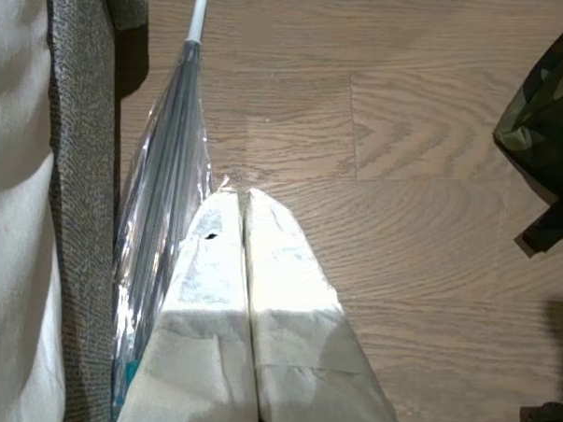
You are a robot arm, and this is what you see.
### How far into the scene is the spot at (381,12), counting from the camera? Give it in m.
About 0.766 meters

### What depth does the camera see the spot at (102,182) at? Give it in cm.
About 48.1 centimeters

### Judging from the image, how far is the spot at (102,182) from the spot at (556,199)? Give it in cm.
About 49.3 centimeters

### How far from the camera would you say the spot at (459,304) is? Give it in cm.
About 68.6 centimeters

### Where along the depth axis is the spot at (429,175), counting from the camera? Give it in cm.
About 72.0 centimeters

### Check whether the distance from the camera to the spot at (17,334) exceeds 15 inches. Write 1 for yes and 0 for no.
0

